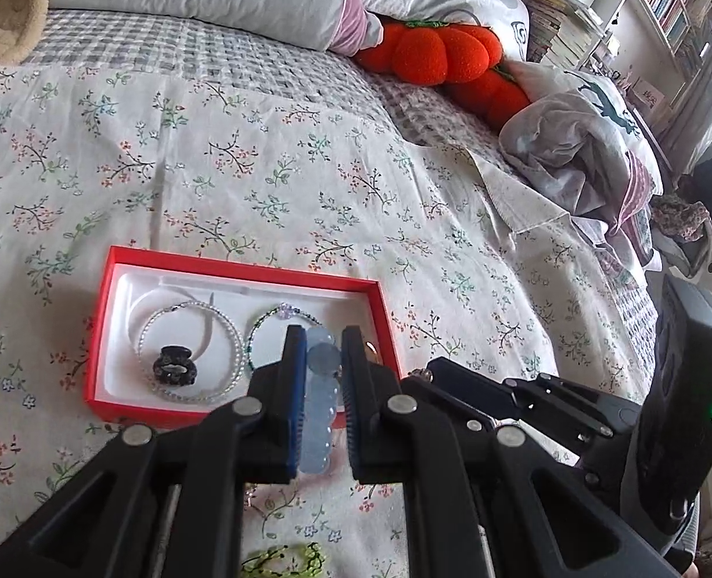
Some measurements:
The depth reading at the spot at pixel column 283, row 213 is 339 mm.
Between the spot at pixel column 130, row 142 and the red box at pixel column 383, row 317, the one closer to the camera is the red box at pixel column 383, row 317.
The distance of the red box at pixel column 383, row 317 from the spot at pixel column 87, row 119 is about 336 mm.
